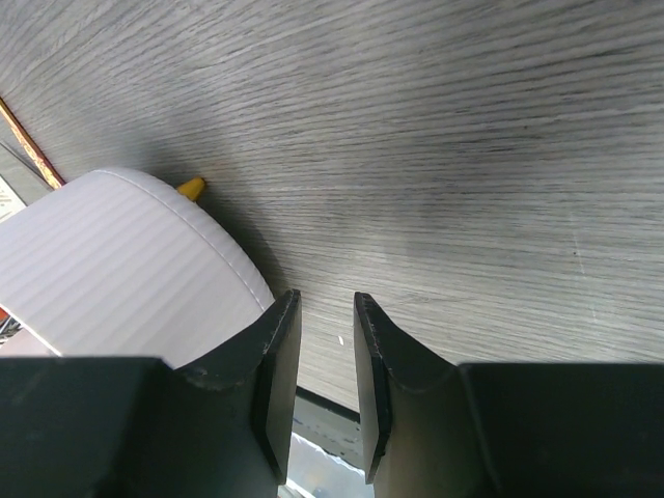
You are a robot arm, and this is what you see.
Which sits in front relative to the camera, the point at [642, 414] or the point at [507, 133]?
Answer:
point at [642, 414]
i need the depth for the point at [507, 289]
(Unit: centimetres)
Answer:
13.5
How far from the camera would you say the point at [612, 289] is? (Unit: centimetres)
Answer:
11.3
